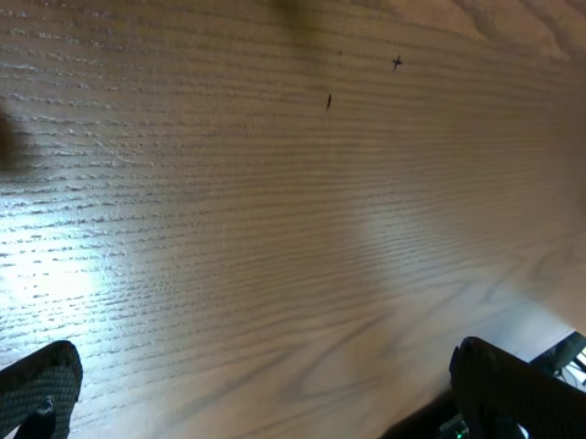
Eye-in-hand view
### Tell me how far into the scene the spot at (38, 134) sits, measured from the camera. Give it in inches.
4 inches

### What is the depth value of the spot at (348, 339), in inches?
11 inches

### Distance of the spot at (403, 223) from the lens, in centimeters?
24 centimeters

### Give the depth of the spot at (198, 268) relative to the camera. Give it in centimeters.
16 centimeters

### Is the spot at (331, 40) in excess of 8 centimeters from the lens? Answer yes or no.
yes

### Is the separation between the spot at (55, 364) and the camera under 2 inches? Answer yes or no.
no

